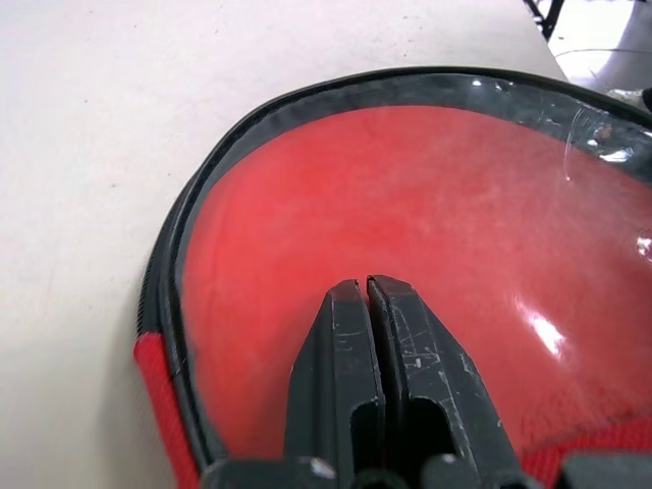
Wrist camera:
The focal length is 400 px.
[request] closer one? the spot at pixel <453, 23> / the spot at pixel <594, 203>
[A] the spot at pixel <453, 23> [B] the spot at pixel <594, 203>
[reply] B
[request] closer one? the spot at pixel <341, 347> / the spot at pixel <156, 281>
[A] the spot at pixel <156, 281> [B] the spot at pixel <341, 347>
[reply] B
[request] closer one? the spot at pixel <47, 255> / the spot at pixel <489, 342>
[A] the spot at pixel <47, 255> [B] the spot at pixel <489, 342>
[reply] B
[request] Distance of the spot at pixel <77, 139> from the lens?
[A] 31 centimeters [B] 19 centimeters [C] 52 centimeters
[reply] B
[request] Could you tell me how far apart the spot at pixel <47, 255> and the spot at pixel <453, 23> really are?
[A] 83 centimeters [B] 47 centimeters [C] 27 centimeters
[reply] C
